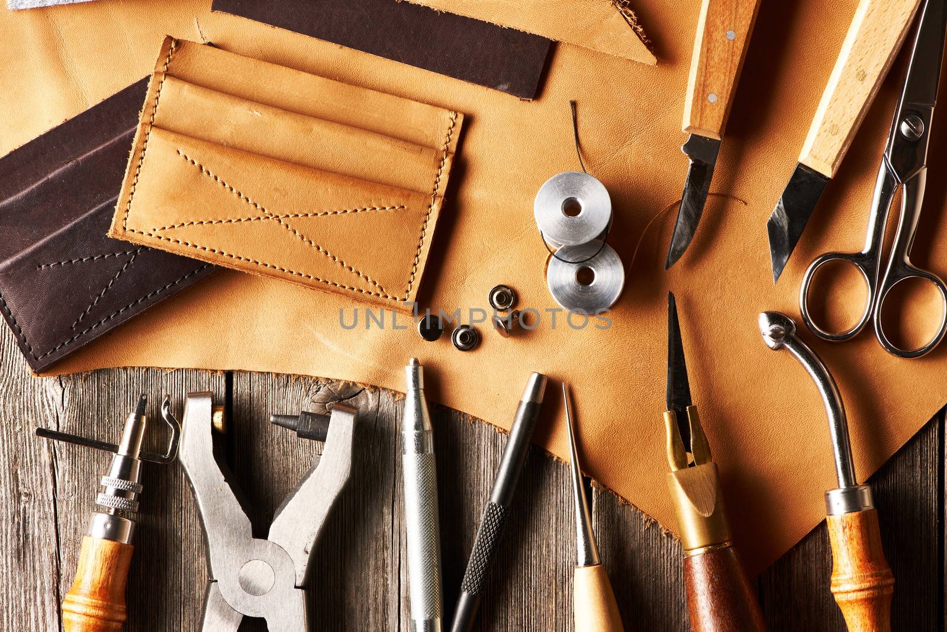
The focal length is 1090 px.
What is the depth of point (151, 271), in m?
0.355
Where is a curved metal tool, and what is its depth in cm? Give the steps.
Position in the image: (836, 412)
Opposite edges: (779, 312), (862, 509)
Span in the image = √((862 − 779)² + (509 − 312)²) = 214 px
Physical span ≈ 6.6 cm
Distance = focal length × physical span ÷ span in the image = 1090 × 6.6 ÷ 214 = 33.6 cm
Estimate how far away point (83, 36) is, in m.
0.365
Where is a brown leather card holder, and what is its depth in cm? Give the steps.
Position in the image: (286, 175)
Opposite edges: (135, 137), (440, 211)
Span in the image = √((440 − 135)² + (211 − 137)²) = 314 px
Physical span ≈ 10.1 cm
Distance = focal length × physical span ÷ span in the image = 1090 × 10.1 ÷ 314 = 35.1 cm
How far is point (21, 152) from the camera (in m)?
0.360
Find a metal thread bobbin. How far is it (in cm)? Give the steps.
Position in the image: (572, 209)
Opposite edges: (536, 224), (608, 195)
Span in the image = √((608 − 536)² + (224 − 195)²) = 78 px
Physical span ≈ 2.4 cm
Distance = focal length × physical span ÷ span in the image = 1090 × 2.4 ÷ 78 = 33.5 cm
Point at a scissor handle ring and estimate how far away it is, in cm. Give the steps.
Position in the image: (809, 281)
Opposite edges: (833, 341), (836, 252)
Span in the image = √((836 − 833)² + (341 − 252)²) = 89 px
Physical span ≈ 2.8 cm
Distance = focal length × physical span ÷ span in the image = 1090 × 2.8 ÷ 89 = 34.3 cm
